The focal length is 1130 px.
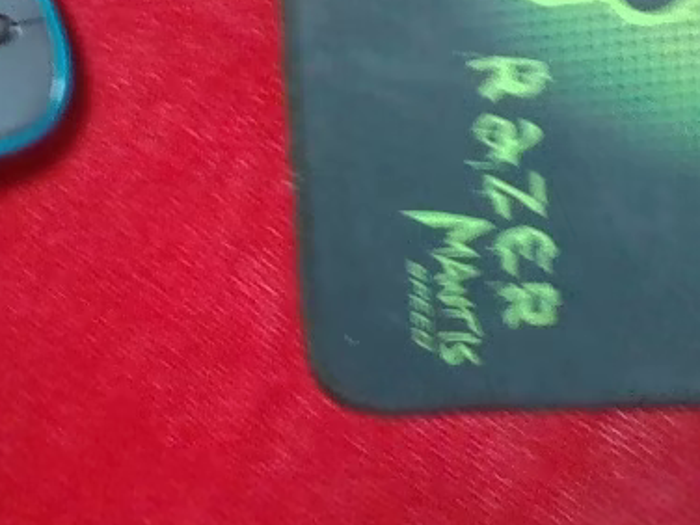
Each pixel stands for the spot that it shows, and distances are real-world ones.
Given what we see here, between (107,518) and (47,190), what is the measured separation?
3.74 inches

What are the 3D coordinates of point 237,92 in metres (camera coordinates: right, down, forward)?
(-0.031, -0.047, 0.310)

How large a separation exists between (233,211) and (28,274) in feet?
0.202

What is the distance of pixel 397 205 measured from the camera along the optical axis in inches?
12.19

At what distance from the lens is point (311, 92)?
1.008ft

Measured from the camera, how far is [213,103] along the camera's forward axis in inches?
12.23

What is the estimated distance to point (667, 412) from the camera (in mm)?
316

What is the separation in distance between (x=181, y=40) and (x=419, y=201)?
0.260ft

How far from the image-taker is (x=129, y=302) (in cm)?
31.7

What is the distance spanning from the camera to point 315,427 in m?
0.320

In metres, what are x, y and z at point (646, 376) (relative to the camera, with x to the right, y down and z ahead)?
(0.078, 0.030, 0.312)

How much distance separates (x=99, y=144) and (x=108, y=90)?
0.050 feet

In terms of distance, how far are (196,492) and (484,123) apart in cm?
13.1

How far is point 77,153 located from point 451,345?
117mm

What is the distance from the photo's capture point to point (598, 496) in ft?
1.048

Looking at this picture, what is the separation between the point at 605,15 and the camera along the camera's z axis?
30.3 cm

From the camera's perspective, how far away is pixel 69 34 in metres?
0.309

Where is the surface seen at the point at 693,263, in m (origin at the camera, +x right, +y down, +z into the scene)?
(0.090, 0.000, 0.308)
